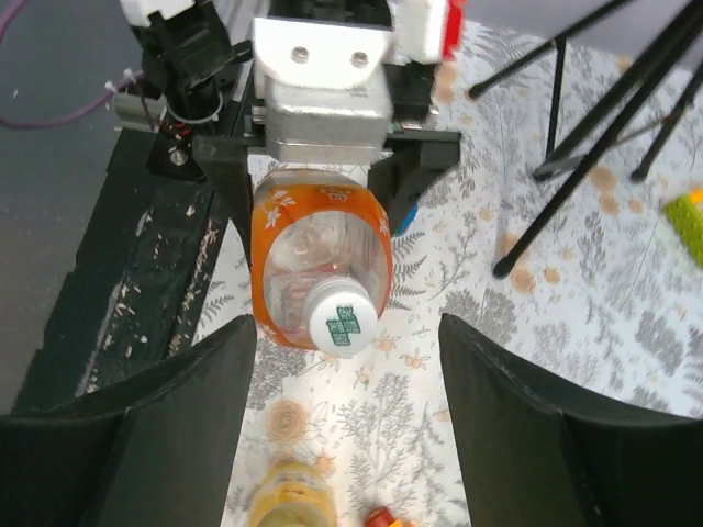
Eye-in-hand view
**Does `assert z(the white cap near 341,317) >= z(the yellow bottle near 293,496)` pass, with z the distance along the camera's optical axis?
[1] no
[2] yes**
[1] no

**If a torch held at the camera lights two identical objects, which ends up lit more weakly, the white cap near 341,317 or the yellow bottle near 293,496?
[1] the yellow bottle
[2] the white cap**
[1] the yellow bottle

